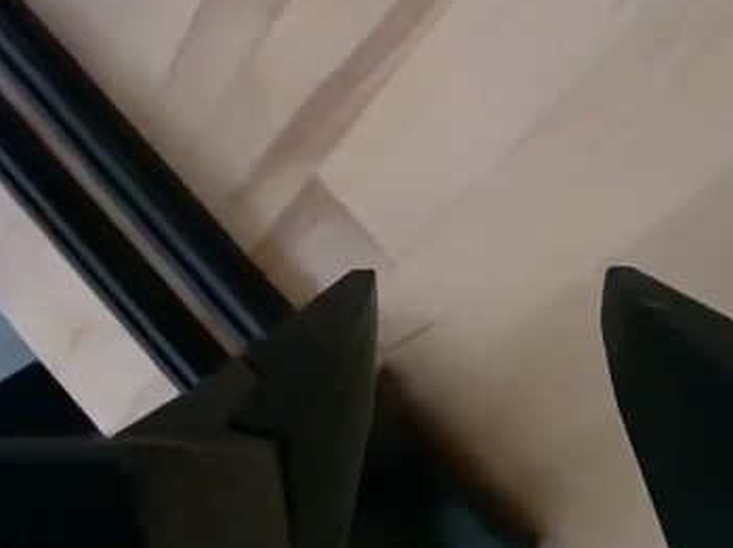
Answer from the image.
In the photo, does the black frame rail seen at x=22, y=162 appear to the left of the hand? Yes
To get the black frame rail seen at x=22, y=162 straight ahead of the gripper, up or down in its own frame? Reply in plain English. To aim directly at the black frame rail seen at x=22, y=162, the end effector must shift, in its own frame, down.
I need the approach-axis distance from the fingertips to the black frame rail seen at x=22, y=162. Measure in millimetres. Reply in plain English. The gripper's remaining advance to be level with the black frame rail seen at x=22, y=162 is 214 mm.
